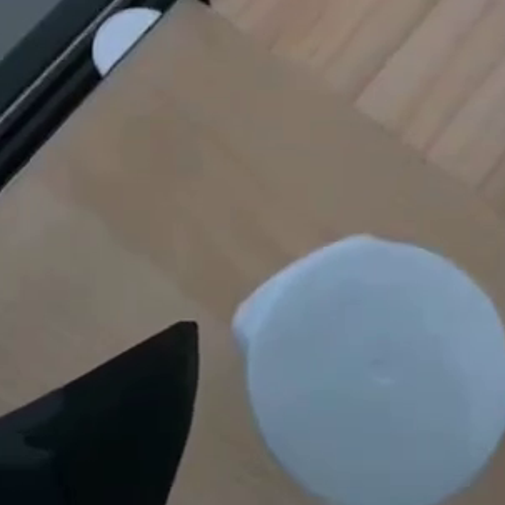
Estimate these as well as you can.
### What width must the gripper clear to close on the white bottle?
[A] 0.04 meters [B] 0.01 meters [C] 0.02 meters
A

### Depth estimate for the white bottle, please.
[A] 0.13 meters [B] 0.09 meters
B

